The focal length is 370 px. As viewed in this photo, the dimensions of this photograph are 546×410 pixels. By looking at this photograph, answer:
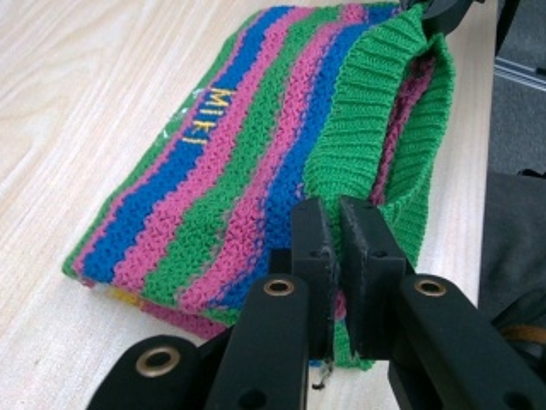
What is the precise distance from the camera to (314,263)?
74 millimetres

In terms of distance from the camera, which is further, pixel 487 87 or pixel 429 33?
pixel 487 87

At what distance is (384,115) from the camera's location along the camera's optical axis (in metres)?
0.11

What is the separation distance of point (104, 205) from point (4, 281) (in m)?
0.05

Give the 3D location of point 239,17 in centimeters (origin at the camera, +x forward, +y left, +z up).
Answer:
(24.2, 2.1, 12.2)

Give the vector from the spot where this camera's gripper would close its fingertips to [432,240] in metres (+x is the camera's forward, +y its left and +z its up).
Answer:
(0.068, -0.062, -0.010)

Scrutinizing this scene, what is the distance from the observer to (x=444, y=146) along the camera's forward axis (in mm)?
207

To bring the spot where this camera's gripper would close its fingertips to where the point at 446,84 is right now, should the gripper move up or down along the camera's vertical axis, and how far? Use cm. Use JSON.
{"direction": "up", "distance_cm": 5.4}

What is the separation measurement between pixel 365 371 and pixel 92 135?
0.17 m

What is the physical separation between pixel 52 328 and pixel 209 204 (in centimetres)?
8.3

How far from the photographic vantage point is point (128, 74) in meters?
0.22

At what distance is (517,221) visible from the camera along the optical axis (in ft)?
0.97

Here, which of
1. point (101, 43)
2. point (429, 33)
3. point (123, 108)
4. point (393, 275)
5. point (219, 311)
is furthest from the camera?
point (101, 43)

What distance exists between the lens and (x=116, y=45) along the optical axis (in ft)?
0.74

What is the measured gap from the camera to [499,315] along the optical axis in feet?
0.93

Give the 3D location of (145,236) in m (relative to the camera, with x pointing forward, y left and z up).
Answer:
(0.140, 0.047, -0.012)

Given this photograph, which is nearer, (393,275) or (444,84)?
(393,275)

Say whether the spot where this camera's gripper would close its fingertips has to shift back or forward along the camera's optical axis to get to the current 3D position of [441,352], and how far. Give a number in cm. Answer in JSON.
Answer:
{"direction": "back", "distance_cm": 6.1}

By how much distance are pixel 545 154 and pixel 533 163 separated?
0.08 metres

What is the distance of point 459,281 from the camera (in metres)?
0.17

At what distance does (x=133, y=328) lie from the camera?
0.16 m

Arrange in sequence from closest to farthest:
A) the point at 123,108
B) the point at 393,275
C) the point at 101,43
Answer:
1. the point at 393,275
2. the point at 123,108
3. the point at 101,43

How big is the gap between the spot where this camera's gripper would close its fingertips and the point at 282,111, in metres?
0.06

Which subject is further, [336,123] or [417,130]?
[417,130]

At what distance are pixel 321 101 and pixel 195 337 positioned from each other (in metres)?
0.10

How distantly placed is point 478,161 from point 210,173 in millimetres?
152

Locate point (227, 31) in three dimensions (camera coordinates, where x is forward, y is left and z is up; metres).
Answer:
(0.236, 0.028, 0.110)
